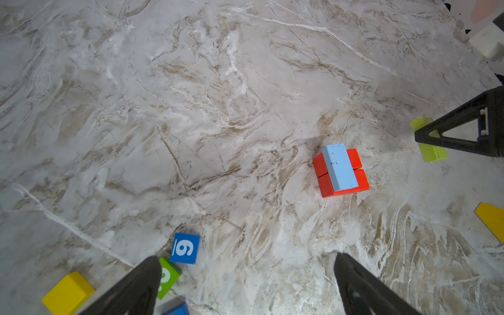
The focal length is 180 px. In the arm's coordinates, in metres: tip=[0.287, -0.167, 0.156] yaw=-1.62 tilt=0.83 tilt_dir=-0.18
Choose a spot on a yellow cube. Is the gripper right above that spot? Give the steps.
Yellow cube: pixel (68, 293)
Where the gripper would land: (230, 249)
Error right in the picture ≈ -0.170 m
Error up in the picture ≈ -0.037 m
Picture right, in the arm's axes = (cos(yaw), sin(yaw)) = (cos(-1.62), sin(-1.62)) = (-0.049, -0.999)
Picture up, in the arm's axes = (-sin(yaw), cos(yaw)) = (0.999, -0.049)
Move = error right * picture right + error up * picture up = -0.170 * (-0.049, -0.999) + (-0.037) * (0.999, -0.049) = (-0.029, 0.172) m
Goal = tip + move = (0.287, -0.167) + (-0.029, 0.172) = (0.258, 0.005) m
Distance to move = sqrt((-0.029)^2 + 0.172^2) = 0.174 m
Lined up (within 0.02 m)? 0.174 >= 0.02, so no
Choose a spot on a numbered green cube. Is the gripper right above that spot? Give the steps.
Numbered green cube: pixel (168, 277)
Where the gripper would land: (230, 249)
Error right in the picture ≈ -0.071 m
Error up in the picture ≈ -0.027 m
Picture right, in the arm's axes = (cos(yaw), sin(yaw)) = (cos(-1.62), sin(-1.62)) = (-0.049, -0.999)
Picture up, in the arm's axes = (-sin(yaw), cos(yaw)) = (0.999, -0.049)
Move = error right * picture right + error up * picture up = -0.071 * (-0.049, -0.999) + (-0.027) * (0.999, -0.049) = (-0.023, 0.072) m
Goal = tip + move = (0.287, -0.167) + (-0.023, 0.072) = (0.264, -0.095) m
Distance to move = sqrt((-0.023)^2 + 0.072^2) = 0.076 m
Lined up (within 0.02 m)? 0.076 >= 0.02, so no
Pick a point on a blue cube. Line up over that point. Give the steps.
Blue cube: pixel (184, 248)
Where the gripper would land: (230, 249)
Error right in the picture ≈ -0.056 m
Error up in the picture ≈ 0.002 m
Picture right, in the arm's axes = (cos(yaw), sin(yaw)) = (cos(-1.62), sin(-1.62)) = (-0.049, -0.999)
Picture up, in the arm's axes = (-sin(yaw), cos(yaw)) = (0.999, -0.049)
Move = error right * picture right + error up * picture up = -0.056 * (-0.049, -0.999) + 0.002 * (0.999, -0.049) = (0.005, 0.056) m
Goal = tip + move = (0.287, -0.167) + (0.005, 0.056) = (0.292, -0.111) m
Distance to move = sqrt(0.005^2 + 0.056^2) = 0.056 m
Lined up to begin with (within 0.02 m)? 0.056 >= 0.02, so no
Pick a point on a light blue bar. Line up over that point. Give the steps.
Light blue bar: pixel (339, 167)
Where the gripper would land: (230, 249)
Error right in the picture ≈ 0.143 m
Error up in the picture ≈ 0.097 m
Picture right, in the arm's axes = (cos(yaw), sin(yaw)) = (cos(-1.62), sin(-1.62)) = (-0.049, -0.999)
Picture up, in the arm's axes = (-sin(yaw), cos(yaw)) = (0.999, -0.049)
Move = error right * picture right + error up * picture up = 0.143 * (-0.049, -0.999) + 0.097 * (0.999, -0.049) = (0.090, -0.148) m
Goal = tip + move = (0.287, -0.167) + (0.090, -0.148) = (0.377, -0.315) m
Distance to move = sqrt(0.090^2 + (-0.148)^2) = 0.173 m
Lined up to begin with (within 0.02 m)? 0.173 >= 0.02, so no
